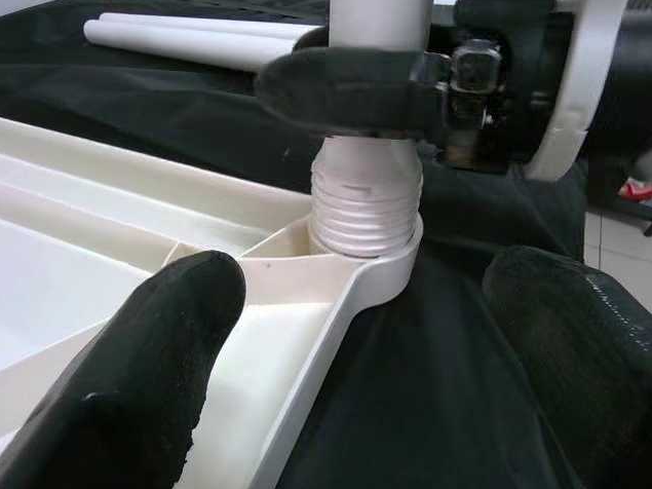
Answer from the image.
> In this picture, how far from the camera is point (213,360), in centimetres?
8.5
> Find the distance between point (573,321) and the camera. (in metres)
0.070
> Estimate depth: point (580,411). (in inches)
2.6
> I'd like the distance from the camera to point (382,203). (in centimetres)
18.3
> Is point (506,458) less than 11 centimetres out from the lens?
No
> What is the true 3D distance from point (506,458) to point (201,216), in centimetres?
21.2
